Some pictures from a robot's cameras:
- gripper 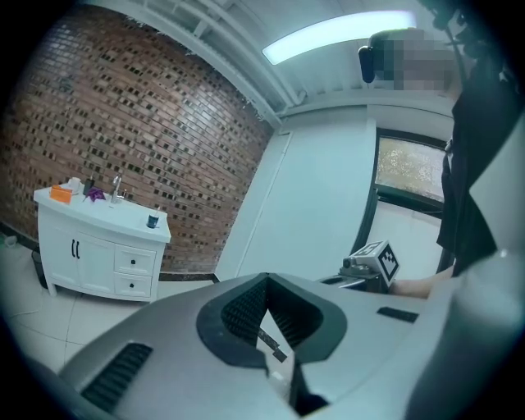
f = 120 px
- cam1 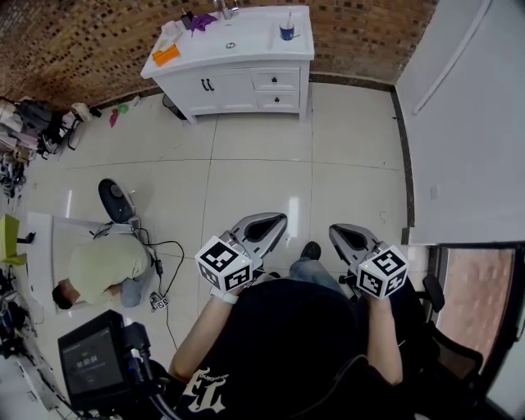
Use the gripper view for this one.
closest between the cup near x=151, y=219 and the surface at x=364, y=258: surface at x=364, y=258
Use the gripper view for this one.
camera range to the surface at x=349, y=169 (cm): 97.4
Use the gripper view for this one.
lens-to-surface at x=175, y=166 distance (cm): 102.5
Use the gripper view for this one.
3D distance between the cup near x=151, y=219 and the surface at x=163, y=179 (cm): 47.5
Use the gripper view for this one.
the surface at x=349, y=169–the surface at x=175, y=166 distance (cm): 164.2
